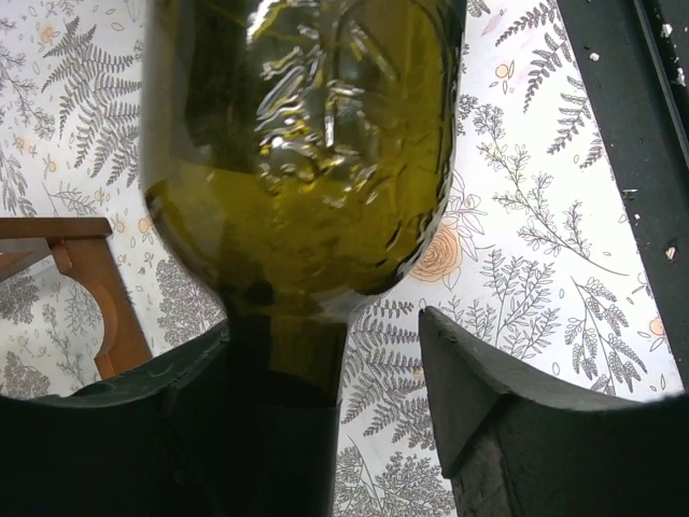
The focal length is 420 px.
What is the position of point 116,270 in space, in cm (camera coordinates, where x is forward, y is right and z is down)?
(35.1, -19.3, 0.7)

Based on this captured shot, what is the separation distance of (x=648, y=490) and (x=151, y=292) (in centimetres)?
35.7

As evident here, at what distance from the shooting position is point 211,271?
9.2 centimetres

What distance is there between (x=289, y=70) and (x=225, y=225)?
3.2 cm

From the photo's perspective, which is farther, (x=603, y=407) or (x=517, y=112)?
(x=517, y=112)

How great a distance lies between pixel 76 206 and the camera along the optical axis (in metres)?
0.359

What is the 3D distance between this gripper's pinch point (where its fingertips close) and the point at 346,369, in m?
0.162

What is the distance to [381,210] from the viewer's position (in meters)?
0.086

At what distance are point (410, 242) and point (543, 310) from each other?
20.0 cm

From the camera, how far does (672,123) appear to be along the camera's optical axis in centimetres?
23.3

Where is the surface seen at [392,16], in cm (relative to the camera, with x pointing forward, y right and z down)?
(8.0, 0.9, -4.7)

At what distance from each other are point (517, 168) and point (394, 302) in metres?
0.114

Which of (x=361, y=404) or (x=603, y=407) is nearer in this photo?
(x=603, y=407)

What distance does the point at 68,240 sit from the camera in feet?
1.041

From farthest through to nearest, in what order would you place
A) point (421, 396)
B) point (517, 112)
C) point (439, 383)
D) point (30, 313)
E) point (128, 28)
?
point (30, 313) → point (128, 28) → point (421, 396) → point (517, 112) → point (439, 383)

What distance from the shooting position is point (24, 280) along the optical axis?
0.387m

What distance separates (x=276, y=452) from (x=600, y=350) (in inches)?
8.79

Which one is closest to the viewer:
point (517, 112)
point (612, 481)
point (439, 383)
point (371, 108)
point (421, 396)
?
point (612, 481)

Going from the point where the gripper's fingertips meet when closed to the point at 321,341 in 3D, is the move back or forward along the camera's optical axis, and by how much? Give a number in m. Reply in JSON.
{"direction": "back", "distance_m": 0.047}

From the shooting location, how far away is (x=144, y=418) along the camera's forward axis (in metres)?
0.063

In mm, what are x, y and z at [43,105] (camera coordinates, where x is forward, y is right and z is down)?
(358, -261, -136)

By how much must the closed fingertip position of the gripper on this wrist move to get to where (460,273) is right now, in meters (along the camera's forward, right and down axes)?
(0.120, 0.075, -0.012)

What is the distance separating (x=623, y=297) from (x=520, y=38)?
0.164 metres

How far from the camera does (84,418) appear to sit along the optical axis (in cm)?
4.9

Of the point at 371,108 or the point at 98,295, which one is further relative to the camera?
the point at 98,295

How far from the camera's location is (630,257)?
0.788 feet

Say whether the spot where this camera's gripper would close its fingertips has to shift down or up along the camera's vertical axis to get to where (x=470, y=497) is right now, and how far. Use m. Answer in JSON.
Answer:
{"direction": "down", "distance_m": 0.034}
